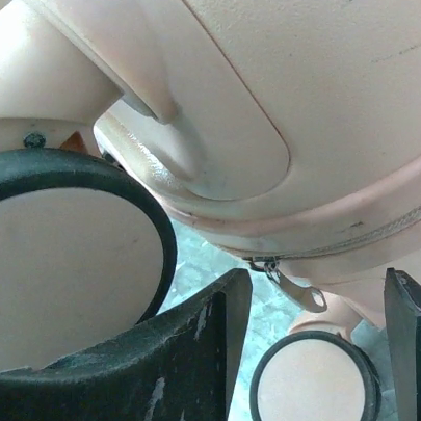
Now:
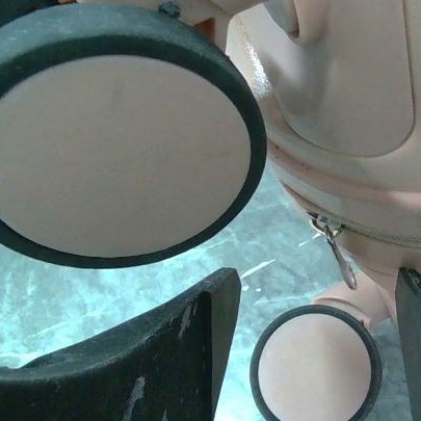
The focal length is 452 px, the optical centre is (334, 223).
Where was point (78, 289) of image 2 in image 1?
hidden
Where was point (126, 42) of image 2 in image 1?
moved
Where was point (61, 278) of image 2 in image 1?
hidden
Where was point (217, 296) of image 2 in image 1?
on the gripper
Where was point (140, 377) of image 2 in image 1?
on the gripper
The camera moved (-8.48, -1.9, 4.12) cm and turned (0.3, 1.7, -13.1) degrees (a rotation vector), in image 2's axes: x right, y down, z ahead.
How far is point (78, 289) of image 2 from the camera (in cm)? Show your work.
In image 1: hidden, so can't triangulate
Depth by eye ~ 30.5 cm
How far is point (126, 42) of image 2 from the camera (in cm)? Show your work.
In image 1: it moved, so can't triangulate
Depth by eye ~ 7.5 cm
